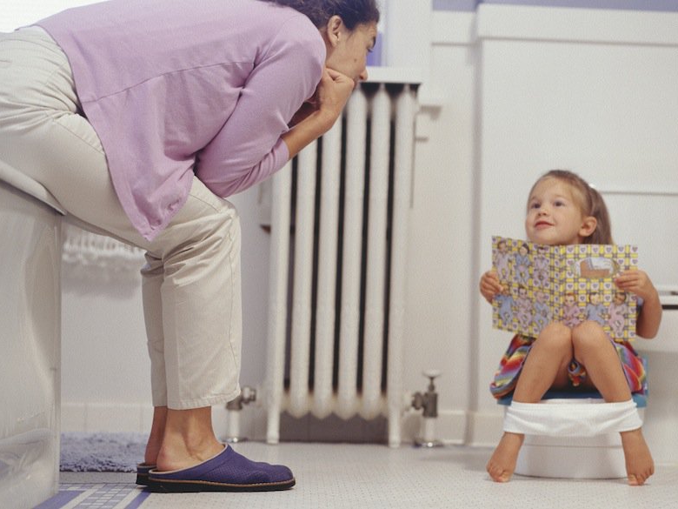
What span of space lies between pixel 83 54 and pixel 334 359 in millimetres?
1171

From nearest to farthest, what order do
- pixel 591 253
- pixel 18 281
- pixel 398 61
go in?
1. pixel 18 281
2. pixel 591 253
3. pixel 398 61

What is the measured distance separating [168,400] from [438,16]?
1419mm

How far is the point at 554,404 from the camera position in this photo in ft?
5.41

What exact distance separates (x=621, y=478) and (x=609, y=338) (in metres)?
0.25

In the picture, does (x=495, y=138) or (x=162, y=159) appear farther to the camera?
(x=495, y=138)

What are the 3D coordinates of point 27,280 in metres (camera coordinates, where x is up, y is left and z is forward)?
(-0.03, 0.39, 1.18)

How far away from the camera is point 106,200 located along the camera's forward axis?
50.0 inches

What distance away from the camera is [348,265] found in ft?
7.15

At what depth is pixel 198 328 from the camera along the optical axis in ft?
4.35

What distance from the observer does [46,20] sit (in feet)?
4.32

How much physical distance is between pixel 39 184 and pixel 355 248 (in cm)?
106

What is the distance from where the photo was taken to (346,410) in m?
2.18

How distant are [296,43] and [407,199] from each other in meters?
0.89

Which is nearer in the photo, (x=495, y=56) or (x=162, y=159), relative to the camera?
(x=162, y=159)

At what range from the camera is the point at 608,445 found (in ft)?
5.52

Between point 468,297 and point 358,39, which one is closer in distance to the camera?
point 358,39

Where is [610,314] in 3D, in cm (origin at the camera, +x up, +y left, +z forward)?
(-11, -51, 173)

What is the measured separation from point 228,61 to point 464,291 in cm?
119

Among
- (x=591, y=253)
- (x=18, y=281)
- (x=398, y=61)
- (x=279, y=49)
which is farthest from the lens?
(x=398, y=61)

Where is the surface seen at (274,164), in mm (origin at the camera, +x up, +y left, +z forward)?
(137, 98, 1419)

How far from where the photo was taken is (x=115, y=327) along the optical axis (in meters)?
2.35

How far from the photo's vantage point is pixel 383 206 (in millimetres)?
2190
